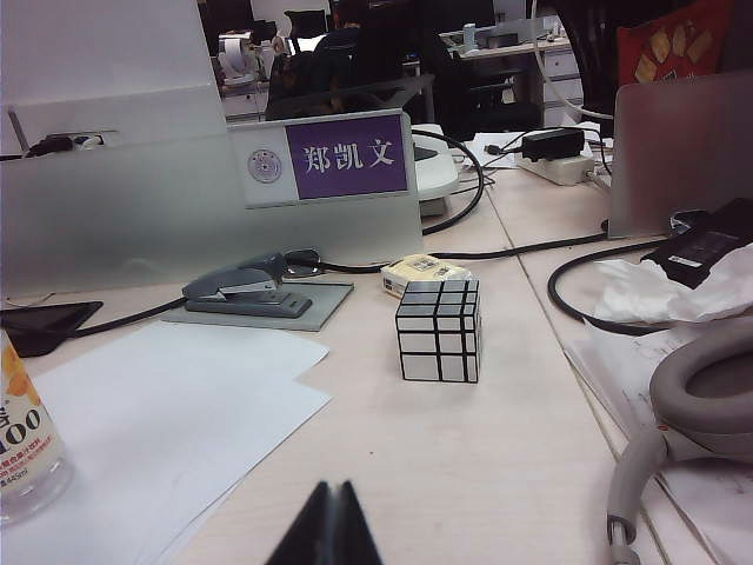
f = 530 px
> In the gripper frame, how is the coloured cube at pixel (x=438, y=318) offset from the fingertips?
Right by 4.3 cm, down by 13.8 cm, forward by 24.7 cm
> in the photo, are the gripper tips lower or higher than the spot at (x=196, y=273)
Lower
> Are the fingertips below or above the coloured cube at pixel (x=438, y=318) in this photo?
Below
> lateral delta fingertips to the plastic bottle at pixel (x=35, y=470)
Left by 21.0 cm
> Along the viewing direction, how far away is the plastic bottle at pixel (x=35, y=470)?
Around 33.2 cm
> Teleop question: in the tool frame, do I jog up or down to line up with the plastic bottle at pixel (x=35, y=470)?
Down
